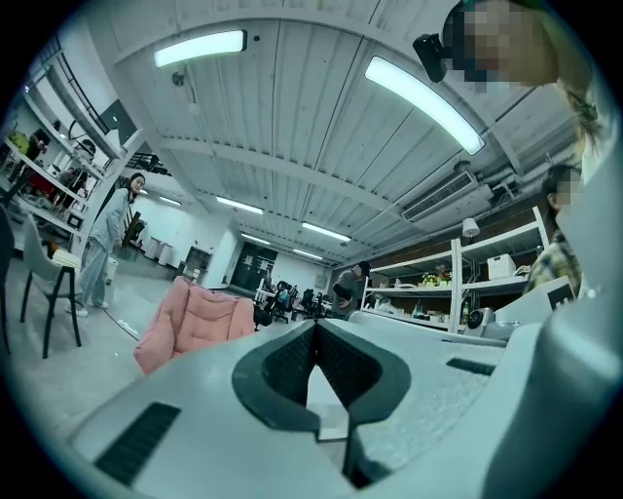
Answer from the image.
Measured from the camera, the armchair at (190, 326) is 74.3 centimetres away.
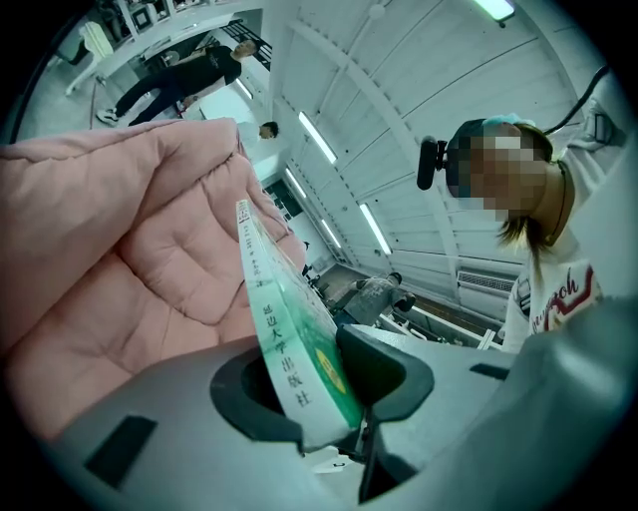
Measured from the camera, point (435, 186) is 195.6 centimetres away.
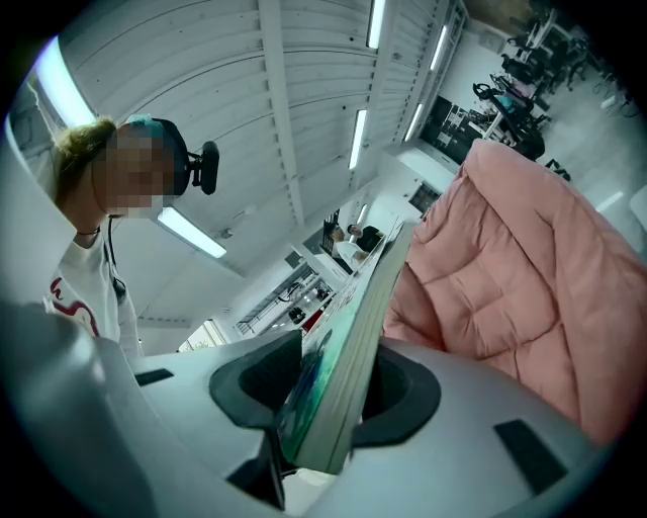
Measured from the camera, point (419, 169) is 368.5 centimetres away.
